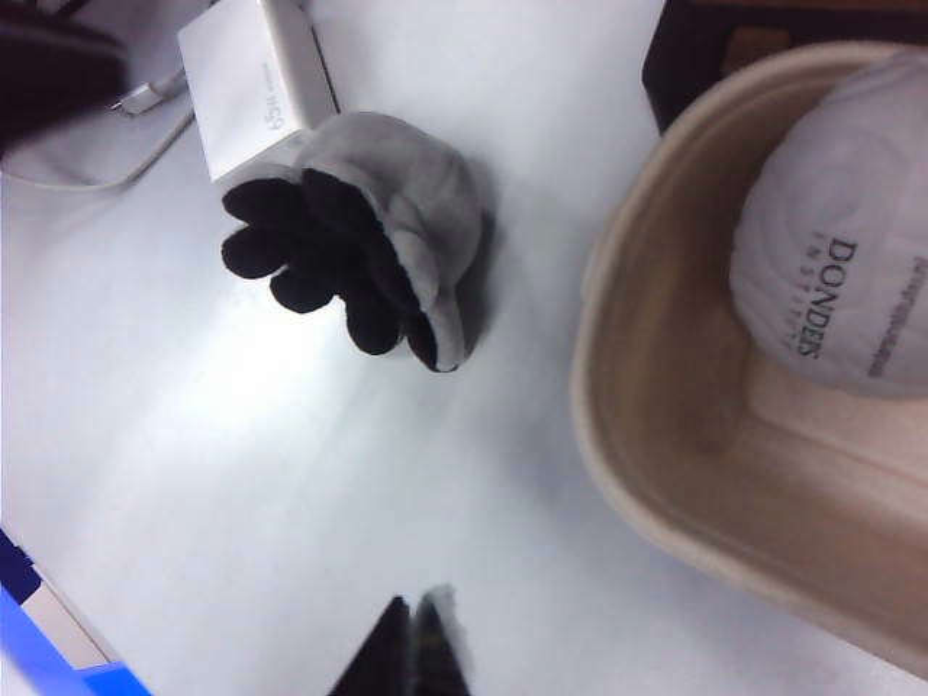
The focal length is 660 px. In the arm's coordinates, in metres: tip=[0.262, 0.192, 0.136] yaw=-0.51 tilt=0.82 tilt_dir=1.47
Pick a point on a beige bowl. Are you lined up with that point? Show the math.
Beige bowl: at (785, 485)
Spot straight below the gripper: (594, 538)
Offset right in the picture ~ 0.052 m
Offset up in the picture ~ 0.017 m
Picture right, in the arm's axes = (cos(yaw), sin(yaw)) = (cos(-0.51), sin(-0.51)) = (0.873, -0.488)
Picture up, in the arm's axes = (-sin(yaw), cos(yaw)) = (0.488, 0.873)
Move = offset right * picture right + offset up * picture up = 0.052 * (0.873, -0.488) + 0.017 * (0.488, 0.873) = (0.054, -0.011) m
Goal = tip + move = (0.262, 0.192) + (0.054, -0.011) = (0.316, 0.181) m
Distance to move = sqrt(0.054**2 + (-0.011)**2) = 0.055 m
Lined up (within 0.02 m)? 0.055 >= 0.02, so no
